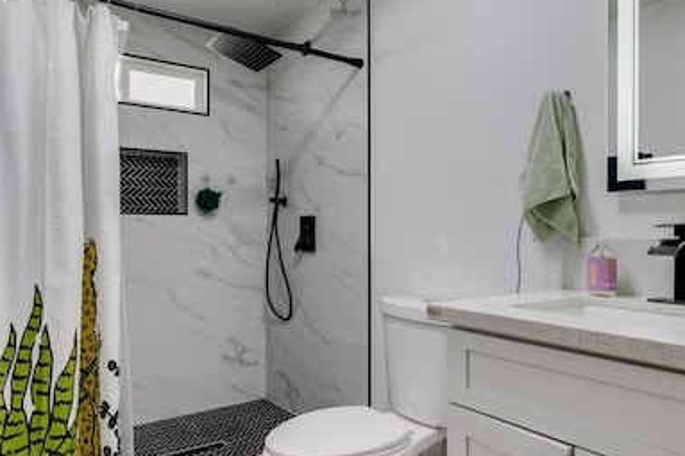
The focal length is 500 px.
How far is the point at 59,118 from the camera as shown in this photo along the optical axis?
5.06 ft

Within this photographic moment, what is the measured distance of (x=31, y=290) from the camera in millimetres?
1483

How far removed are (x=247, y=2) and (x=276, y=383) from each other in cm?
216

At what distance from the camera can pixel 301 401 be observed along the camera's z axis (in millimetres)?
2751

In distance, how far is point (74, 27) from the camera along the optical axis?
161 centimetres

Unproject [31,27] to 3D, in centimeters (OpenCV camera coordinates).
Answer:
(-96, -62, 152)

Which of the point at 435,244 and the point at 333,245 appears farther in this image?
the point at 333,245

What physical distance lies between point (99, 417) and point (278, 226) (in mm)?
1581

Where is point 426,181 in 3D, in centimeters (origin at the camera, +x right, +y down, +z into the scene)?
(33, -18, 198)

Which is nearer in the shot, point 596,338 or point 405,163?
point 596,338

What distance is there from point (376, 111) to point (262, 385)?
184 cm

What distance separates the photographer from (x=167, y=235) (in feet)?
9.16

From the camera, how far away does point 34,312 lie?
1487 millimetres

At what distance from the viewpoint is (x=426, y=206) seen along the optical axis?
1980 mm

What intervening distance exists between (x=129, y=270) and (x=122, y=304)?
102 cm

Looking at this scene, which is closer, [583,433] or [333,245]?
[583,433]

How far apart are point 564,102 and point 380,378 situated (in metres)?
1.35

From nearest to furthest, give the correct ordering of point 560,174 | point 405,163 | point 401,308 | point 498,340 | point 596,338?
point 596,338
point 498,340
point 560,174
point 401,308
point 405,163

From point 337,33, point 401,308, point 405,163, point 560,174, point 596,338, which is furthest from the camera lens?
point 337,33

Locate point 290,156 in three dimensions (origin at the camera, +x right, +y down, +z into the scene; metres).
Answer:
(-0.30, -0.42, 2.89)

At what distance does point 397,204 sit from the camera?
2.12m

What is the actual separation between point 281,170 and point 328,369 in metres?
1.18

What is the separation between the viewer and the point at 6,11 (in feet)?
4.87
